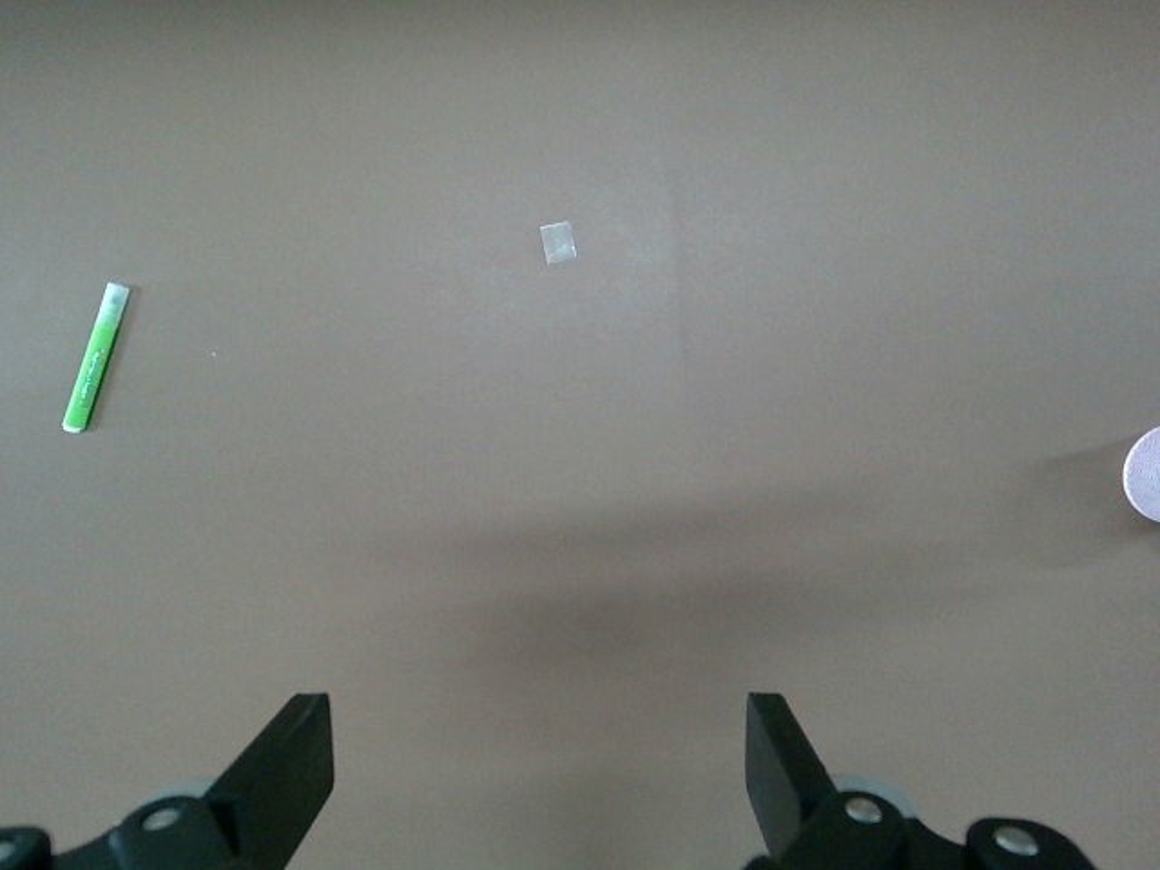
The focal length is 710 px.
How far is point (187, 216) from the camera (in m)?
0.558
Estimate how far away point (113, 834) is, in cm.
10.1
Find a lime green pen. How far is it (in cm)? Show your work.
Pixel: (115, 299)
Endpoints: (71, 432), (120, 284)
Span in the image = sqrt((120 - 71)^2 + (432 - 284)^2) = 156 px
True span: about 13.1 cm
Distance = focal length * true span / span in the image = 710 * 13.1 / 156 = 59.6 cm
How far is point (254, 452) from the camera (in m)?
0.580
